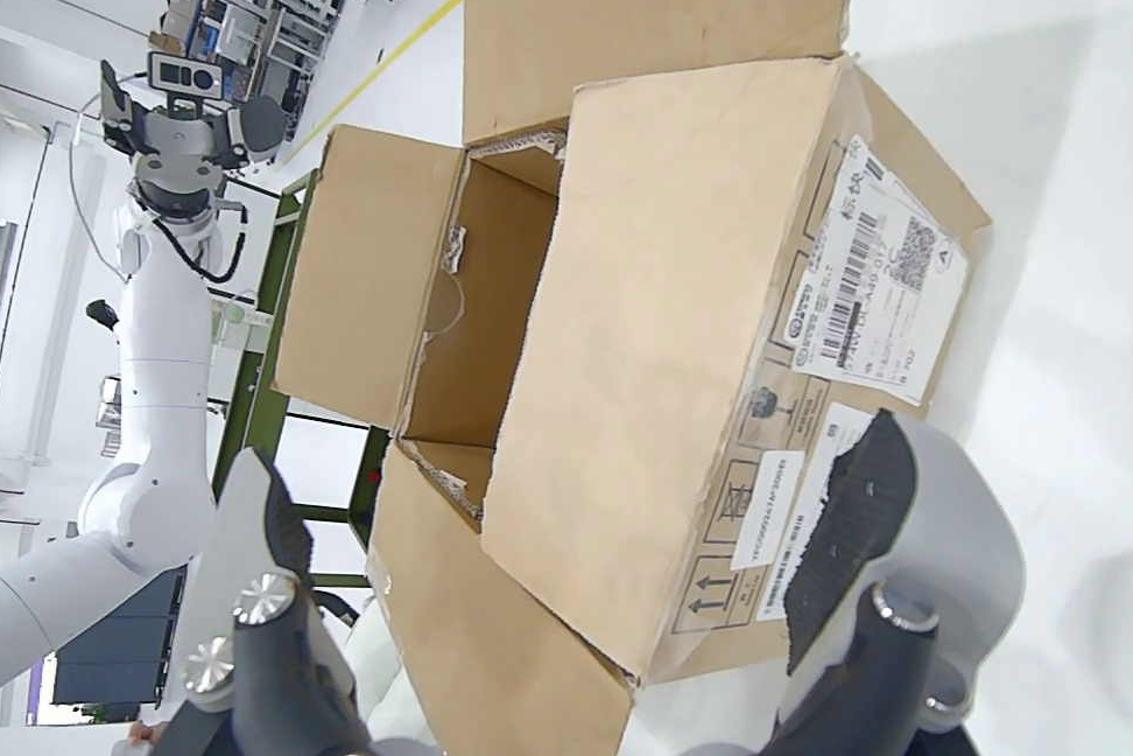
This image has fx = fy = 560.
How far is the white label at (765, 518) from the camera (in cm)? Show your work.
Real size ≈ 5.0 cm
Edge pixels: (752, 568), (784, 452)
Apparent size = √((784 - 752)² + (568 - 452)²) = 120 px
Distance = focal length × real size / apparent size = 560 × 5.0 / 120 = 23.3 cm
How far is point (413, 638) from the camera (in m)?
0.352
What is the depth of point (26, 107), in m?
4.831
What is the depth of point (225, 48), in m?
4.741
